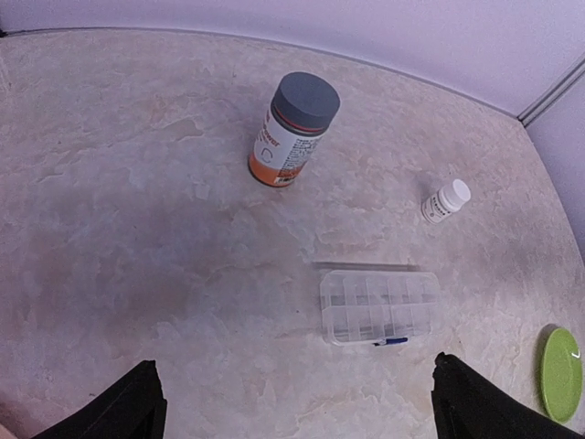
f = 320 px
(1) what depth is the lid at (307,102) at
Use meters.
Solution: 0.235 meters.
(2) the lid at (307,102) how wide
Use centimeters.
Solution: 4.8 centimeters.
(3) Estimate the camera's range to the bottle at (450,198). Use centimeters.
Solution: 33.6 centimeters.
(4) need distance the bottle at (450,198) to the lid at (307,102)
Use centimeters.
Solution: 20.5 centimeters.
